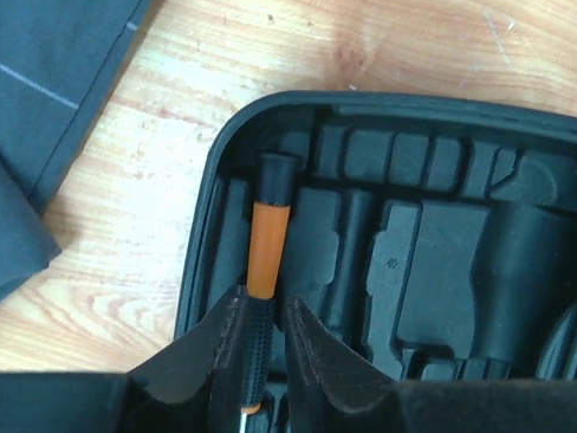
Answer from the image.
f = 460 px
1. Estimate how far from the lens the spot at 461,157 is. A rough figure will do.
approximately 0.17m
2. Now find how far the spot at 228,360 is from the spot at 427,180. A rough figure will do.
approximately 0.11m
3. Distance of the spot at 432,146 from the lens? A rough figure will do.
approximately 0.17m
4. Identify the one closer to the camera: the spot at 228,360 or the spot at 41,0.
the spot at 228,360
5. From where this photo was taken, how far away is the spot at 427,180? A rough figure will do.
approximately 0.17m
6. need distance the spot at 432,146 to the spot at 283,420
A rough figure will do.
approximately 0.12m
